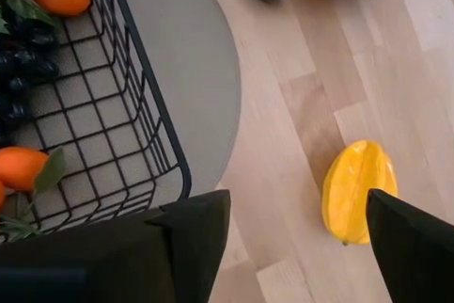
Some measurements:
Were the photo reflected across its vertical midline, where would the ribbed yellow fruit at (361, 171) end up, right or left? Answer: left
If the gripper slid straight sideways into the ribbed yellow fruit at (361, 171), which side of the ribbed yellow fruit at (361, 171), as the camera sees it, would take the hit, right or left? Answer: left
To push the basket at (101, 118) off the farther of the photo's left and right edges, which side of it do I poke, right or left? Answer: left
